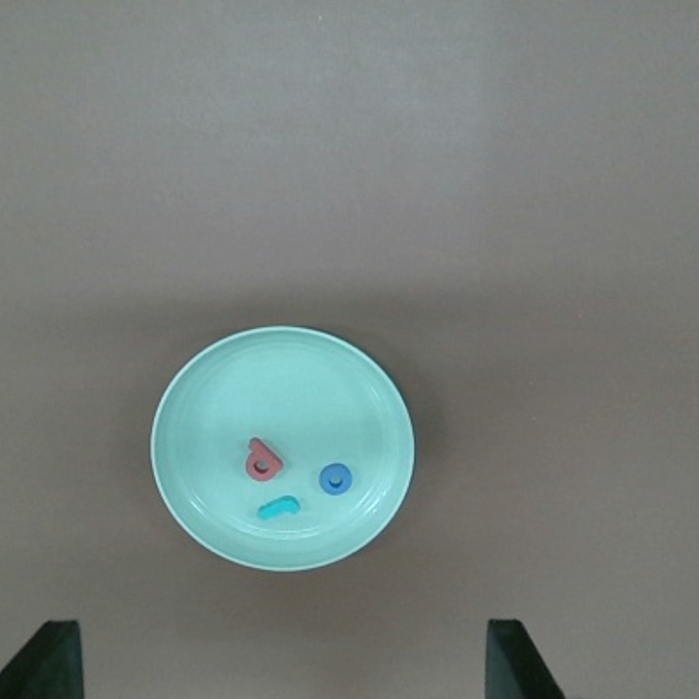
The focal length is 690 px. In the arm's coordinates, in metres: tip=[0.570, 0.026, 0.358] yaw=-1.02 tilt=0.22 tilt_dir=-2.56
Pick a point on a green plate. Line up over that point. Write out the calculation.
Green plate: at (294, 390)
Spot straight below the gripper: (310, 309)
Error right in the picture ≈ -0.014 m
Error up in the picture ≈ -0.062 m
Picture right, in the arm's axes = (cos(yaw), sin(yaw)) = (cos(-1.02), sin(-1.02)) = (0.523, -0.852)
Picture up, in the arm's axes = (-sin(yaw), cos(yaw)) = (0.852, 0.523)
Move = error right × picture right + error up × picture up = -0.014 × (0.523, -0.852) + (-0.062) × (0.852, 0.523) = (-0.060, -0.020) m
New position = tip + move = (0.570, 0.026) + (-0.060, -0.020) = (0.510, 0.006) m
Distance to move = √((-0.060)² + (-0.020)²) = 0.063 m
Lined up before moving (within 0.02 m)? 0.063 ≥ 0.02, so no
